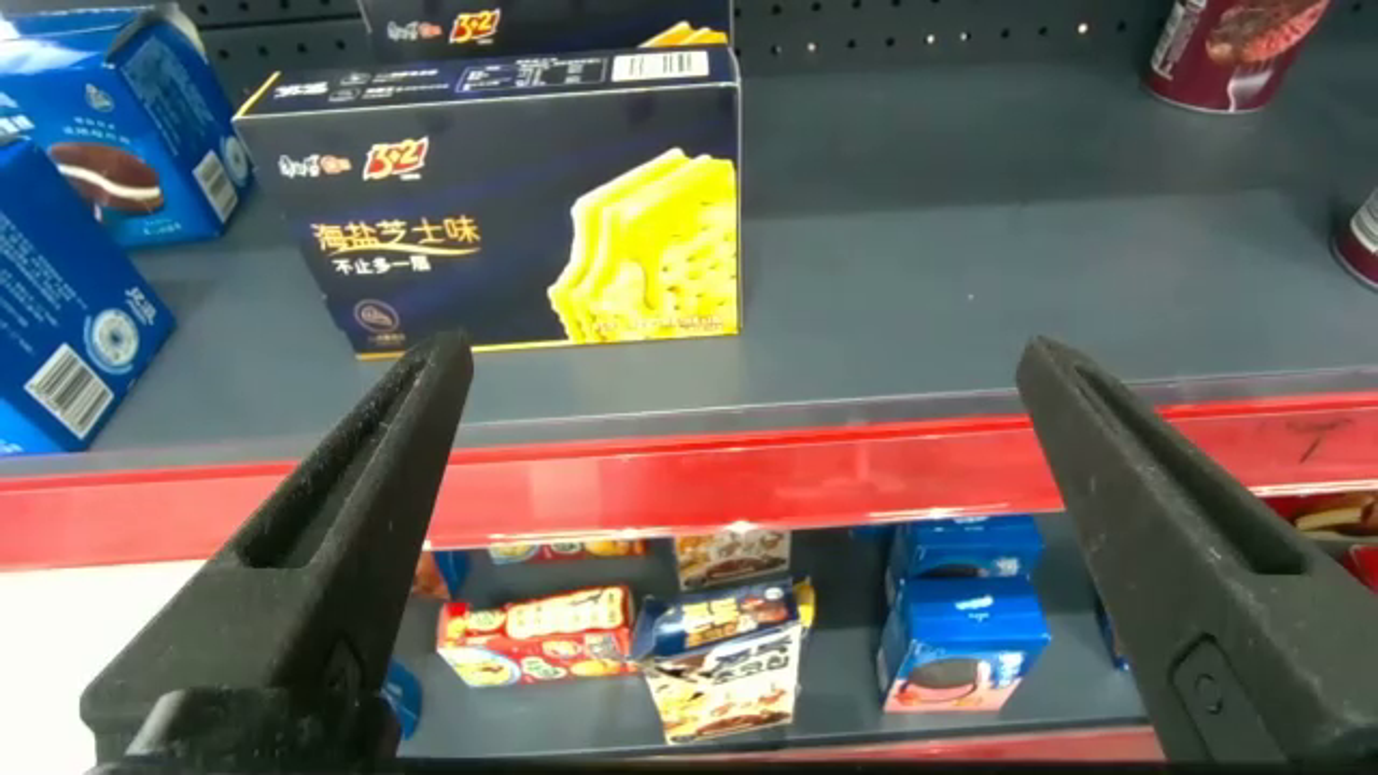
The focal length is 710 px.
Q: How broad is the dark blue cracker box seen at (517,205)?
A: 0.106 m
Q: Please, the length of the dark blue cracker box seen at (517,205)?
A: 0.157 m
Q: If I'm looking through this camera, how far away is the dark blue cracker box seen at (517,205)?
A: 0.245 m
